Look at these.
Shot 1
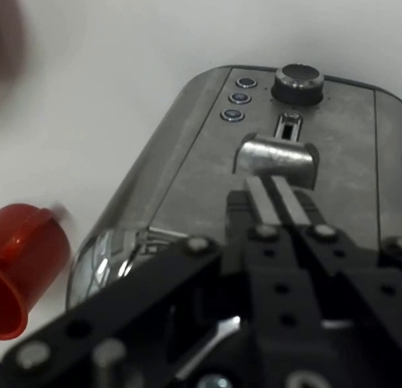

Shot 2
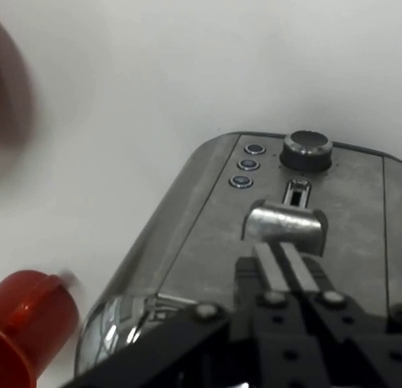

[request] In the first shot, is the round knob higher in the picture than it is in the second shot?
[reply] yes
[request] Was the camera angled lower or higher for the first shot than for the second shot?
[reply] lower
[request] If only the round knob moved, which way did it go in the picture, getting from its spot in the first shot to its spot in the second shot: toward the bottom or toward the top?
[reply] toward the bottom
